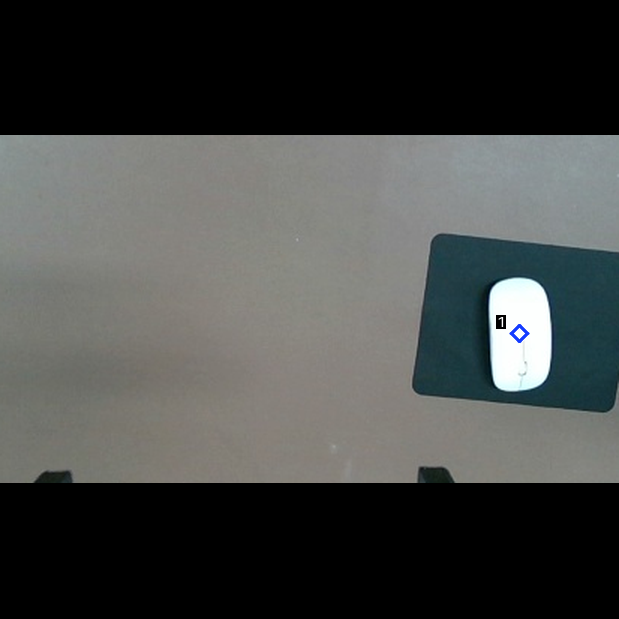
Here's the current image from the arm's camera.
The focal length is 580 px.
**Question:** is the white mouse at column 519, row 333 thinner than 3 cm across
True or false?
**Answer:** False

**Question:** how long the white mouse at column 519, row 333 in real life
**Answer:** Around 10.9 cm

